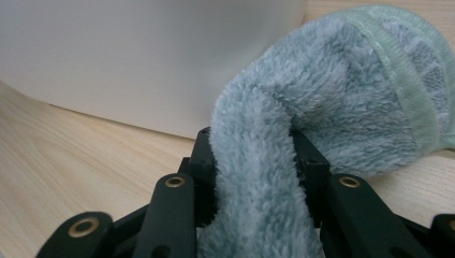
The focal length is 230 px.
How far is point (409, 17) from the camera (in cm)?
8.3
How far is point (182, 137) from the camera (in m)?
0.17
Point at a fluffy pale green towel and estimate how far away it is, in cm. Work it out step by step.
Pixel: (333, 102)
Edges: (215, 216), (440, 35)
Size in the image = √((440 − 215)² + (216 − 35)²) = 289 px
Physical size ≈ 9.7 cm
Depth = focal length × physical size / size in the image = 230 × 9.7 / 289 = 7.7 cm
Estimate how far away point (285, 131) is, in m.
0.08
